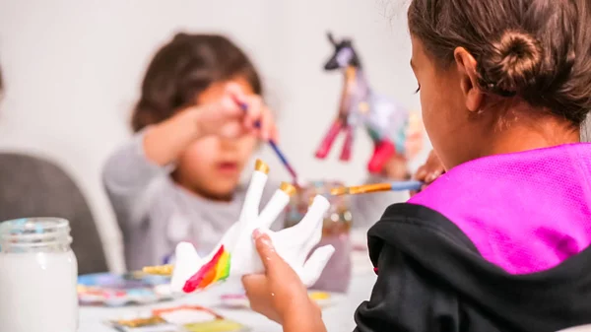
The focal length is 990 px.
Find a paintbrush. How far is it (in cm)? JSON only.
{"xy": [377, 187], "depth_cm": 105.0}
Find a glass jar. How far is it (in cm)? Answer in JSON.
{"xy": [329, 232], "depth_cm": 118.8}
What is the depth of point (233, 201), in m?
1.532
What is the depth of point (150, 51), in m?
1.446
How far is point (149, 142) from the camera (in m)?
1.447
